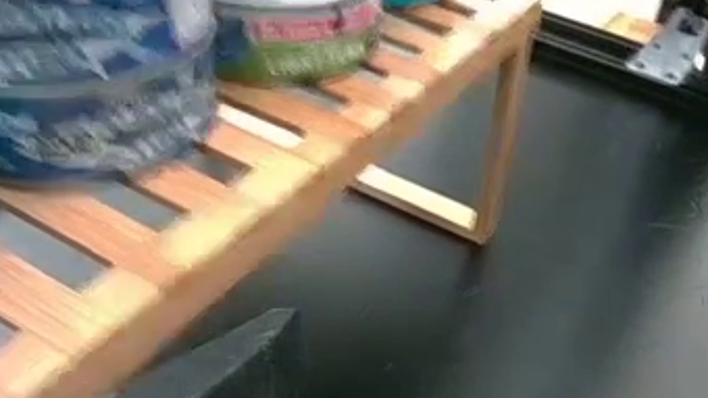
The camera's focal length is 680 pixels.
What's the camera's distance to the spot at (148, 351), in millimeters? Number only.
186
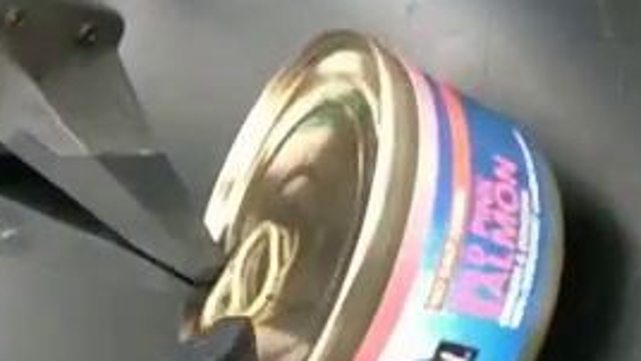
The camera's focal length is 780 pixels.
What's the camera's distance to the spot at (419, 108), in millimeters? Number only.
143
